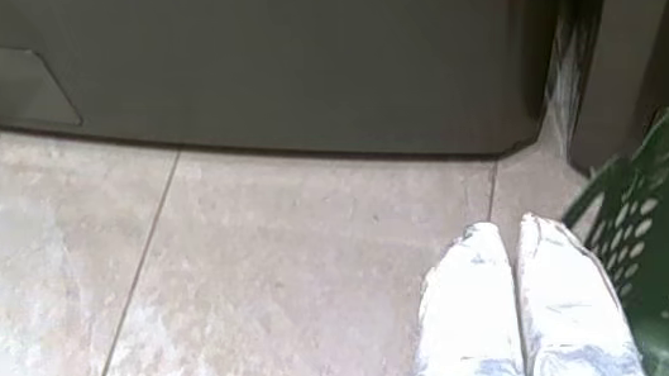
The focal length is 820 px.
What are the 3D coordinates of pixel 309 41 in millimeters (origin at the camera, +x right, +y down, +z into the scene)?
(-20, -125, 733)

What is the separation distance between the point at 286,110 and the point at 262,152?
0.314 ft

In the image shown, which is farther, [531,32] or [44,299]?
[44,299]

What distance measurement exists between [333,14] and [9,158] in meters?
0.435

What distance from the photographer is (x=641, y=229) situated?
58.3 cm

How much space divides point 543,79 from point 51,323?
53.0cm

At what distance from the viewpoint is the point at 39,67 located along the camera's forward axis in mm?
831

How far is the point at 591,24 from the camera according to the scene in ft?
2.277

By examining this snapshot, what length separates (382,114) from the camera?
0.804m

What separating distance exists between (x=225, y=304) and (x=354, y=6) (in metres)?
0.312

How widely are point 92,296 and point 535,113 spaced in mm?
476

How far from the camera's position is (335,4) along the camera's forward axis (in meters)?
0.694

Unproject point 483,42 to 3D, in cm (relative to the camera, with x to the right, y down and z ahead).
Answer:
(12.9, -12.4, 70.8)

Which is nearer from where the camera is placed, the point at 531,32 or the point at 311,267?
the point at 531,32

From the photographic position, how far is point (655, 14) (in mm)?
621

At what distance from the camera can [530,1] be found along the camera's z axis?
675 mm

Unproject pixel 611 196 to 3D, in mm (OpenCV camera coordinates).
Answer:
(172, 5, 492)

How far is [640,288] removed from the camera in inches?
26.20

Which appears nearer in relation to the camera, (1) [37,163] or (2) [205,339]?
(2) [205,339]

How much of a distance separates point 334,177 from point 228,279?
0.155 metres

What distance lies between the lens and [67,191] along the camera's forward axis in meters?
0.907
